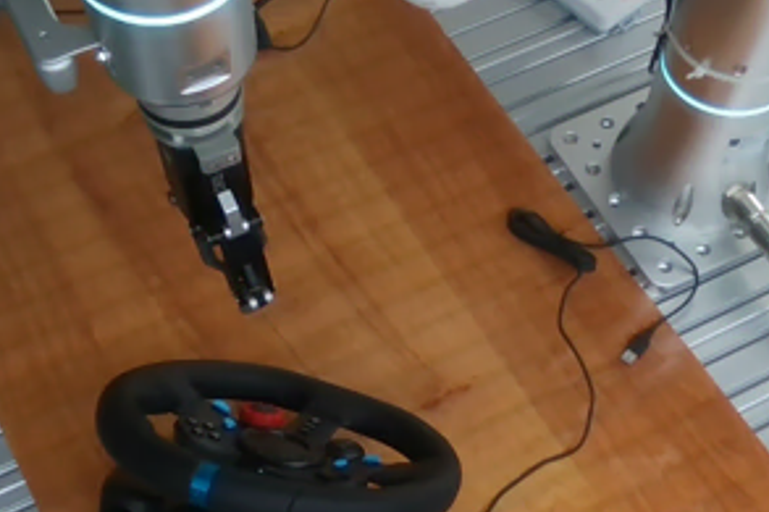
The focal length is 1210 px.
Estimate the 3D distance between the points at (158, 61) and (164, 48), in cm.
1.2
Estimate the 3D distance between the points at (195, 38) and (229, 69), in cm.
3.8
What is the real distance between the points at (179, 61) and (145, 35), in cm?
2.4
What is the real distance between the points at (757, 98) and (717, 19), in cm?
9.3
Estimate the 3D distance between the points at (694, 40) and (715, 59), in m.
0.024
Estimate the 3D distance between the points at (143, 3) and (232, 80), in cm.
8.8
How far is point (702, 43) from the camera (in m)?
1.034
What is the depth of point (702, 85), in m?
1.067
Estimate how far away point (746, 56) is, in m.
1.021
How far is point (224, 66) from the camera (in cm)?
73.5
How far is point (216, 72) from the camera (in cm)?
73.3
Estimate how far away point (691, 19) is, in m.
1.031
